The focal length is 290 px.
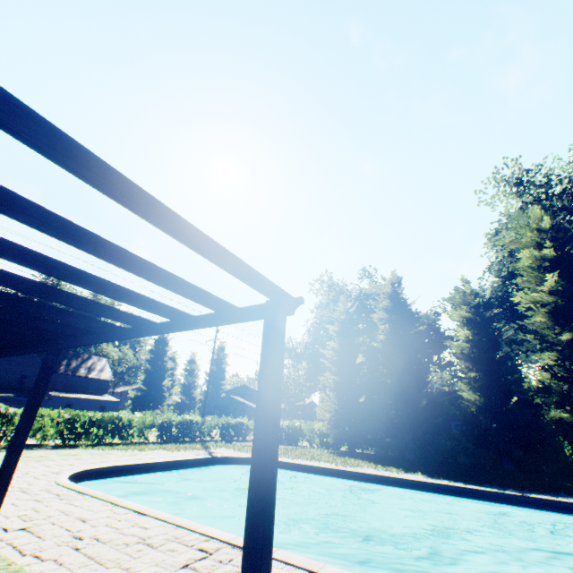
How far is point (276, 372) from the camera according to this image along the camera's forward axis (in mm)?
2572

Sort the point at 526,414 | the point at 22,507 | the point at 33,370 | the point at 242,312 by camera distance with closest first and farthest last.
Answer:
the point at 242,312, the point at 22,507, the point at 526,414, the point at 33,370

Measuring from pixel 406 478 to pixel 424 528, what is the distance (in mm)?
1656

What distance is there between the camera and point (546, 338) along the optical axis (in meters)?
18.0

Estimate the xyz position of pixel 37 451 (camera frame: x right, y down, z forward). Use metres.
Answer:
(-11.61, 7.69, 13.34)

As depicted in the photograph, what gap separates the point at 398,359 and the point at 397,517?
11274mm

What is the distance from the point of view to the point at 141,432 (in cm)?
1955

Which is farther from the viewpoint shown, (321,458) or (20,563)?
(321,458)

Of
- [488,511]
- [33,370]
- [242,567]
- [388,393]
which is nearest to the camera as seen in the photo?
[242,567]

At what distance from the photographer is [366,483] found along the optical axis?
12711 mm

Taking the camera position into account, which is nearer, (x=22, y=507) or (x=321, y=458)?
(x=22, y=507)

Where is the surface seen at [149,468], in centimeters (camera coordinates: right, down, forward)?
(-579, 772, 1214)

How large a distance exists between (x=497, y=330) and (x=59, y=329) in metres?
23.5

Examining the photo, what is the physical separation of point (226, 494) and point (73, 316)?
14.9 metres

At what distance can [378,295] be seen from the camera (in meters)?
45.7

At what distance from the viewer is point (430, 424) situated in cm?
2008

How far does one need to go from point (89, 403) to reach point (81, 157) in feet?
182

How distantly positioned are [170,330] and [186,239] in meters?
1.99

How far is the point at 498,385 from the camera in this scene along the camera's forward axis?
17.3 meters

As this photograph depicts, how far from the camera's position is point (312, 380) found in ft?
153

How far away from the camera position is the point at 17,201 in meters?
1.88

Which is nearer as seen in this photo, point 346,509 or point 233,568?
point 233,568

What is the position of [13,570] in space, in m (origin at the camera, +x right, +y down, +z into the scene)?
(-3.52, 3.67, 3.70)
